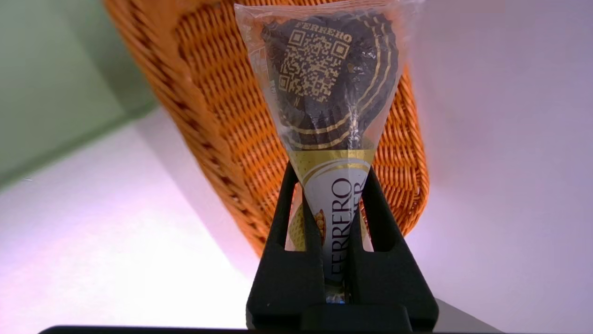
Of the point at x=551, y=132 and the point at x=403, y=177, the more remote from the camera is the point at x=403, y=177.
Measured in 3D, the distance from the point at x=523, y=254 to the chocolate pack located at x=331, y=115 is 13.7 inches.
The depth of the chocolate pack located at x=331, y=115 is 3.1 inches.
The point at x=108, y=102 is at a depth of 8.3 inches.
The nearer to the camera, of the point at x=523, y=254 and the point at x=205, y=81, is the point at x=205, y=81.
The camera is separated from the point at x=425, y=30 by 10.0 inches.
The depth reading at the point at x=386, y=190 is 13.3 inches.
